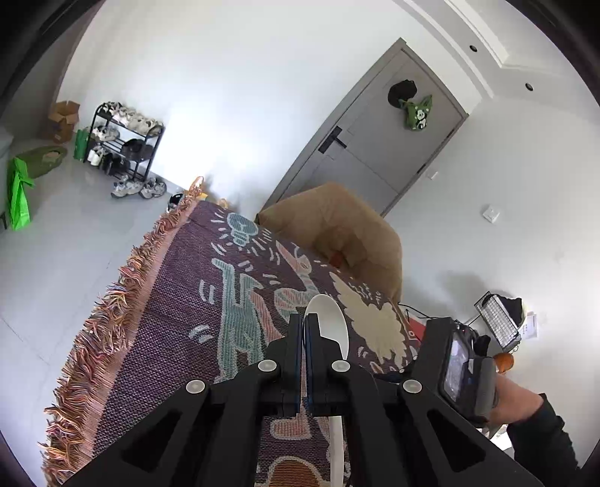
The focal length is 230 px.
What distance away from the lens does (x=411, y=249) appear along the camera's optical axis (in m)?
1.46

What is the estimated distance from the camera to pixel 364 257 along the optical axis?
0.81 m

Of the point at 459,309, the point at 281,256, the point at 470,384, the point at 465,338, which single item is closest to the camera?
the point at 470,384

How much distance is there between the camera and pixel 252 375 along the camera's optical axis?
7.3cm

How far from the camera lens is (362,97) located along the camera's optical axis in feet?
4.25

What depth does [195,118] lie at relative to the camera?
4.266 feet

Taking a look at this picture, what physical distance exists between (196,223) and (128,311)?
23.4cm

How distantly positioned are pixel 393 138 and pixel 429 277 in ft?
3.49

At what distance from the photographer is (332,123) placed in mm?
1417

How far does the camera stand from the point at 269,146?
58.91 inches

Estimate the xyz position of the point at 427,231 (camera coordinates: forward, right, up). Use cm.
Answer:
(138.9, 84.5, 19.8)

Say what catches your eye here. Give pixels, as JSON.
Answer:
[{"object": "white spoon", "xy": [328, 330]}]

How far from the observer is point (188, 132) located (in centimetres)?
135.7

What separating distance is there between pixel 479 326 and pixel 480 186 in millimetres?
875

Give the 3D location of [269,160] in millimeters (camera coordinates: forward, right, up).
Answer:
(1560, -236, 732)

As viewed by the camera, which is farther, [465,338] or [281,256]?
[281,256]

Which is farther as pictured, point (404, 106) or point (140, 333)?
point (404, 106)
